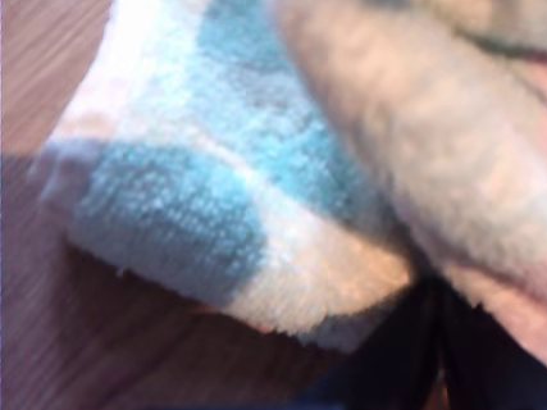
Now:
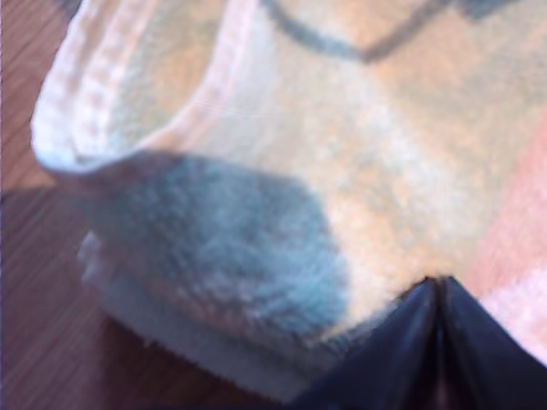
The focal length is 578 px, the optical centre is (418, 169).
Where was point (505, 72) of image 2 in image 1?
hidden
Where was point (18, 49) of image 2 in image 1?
out of view
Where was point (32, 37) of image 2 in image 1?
out of view
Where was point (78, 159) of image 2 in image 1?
out of view
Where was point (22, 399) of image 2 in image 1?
out of view
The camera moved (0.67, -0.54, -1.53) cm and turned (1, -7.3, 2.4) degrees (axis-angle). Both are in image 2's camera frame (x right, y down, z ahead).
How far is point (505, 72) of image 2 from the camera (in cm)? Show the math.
Match in image 1: hidden, so can't triangulate
Depth ≈ 13.6 cm
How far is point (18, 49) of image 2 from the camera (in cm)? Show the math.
Match in image 1: out of view, so can't triangulate
Depth ≈ 14.9 cm
